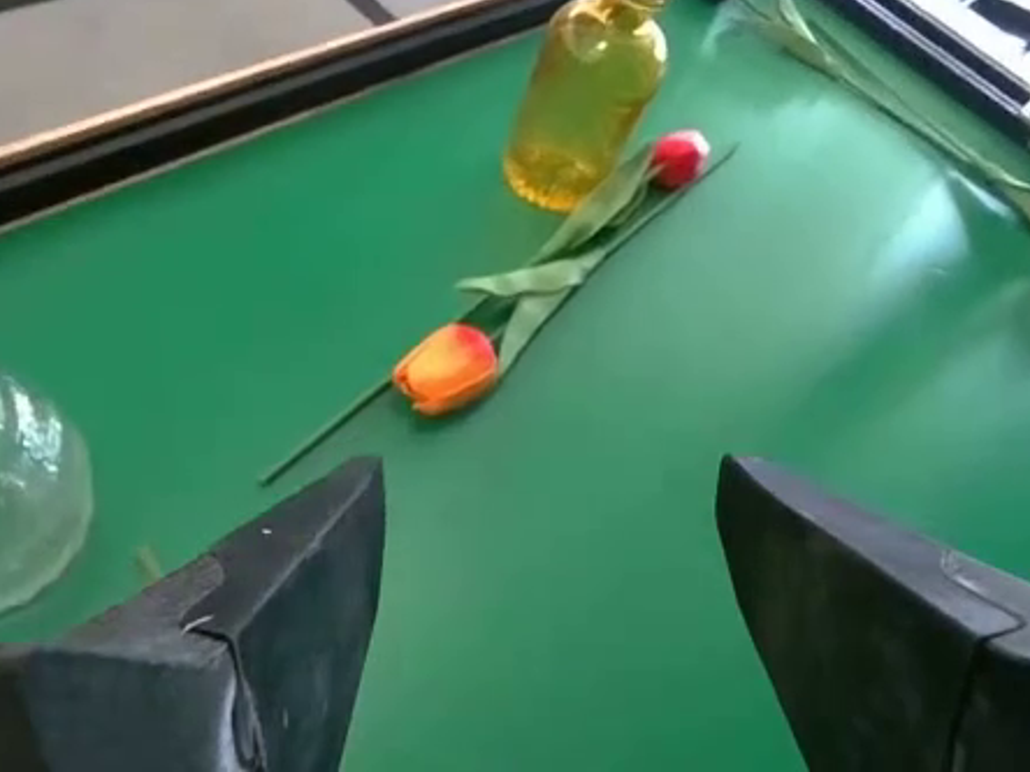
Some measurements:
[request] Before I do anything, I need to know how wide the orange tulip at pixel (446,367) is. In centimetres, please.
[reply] 4.5 centimetres
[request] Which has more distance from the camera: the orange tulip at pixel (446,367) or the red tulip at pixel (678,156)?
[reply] the red tulip
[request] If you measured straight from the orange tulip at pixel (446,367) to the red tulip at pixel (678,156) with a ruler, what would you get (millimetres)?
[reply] 222 millimetres
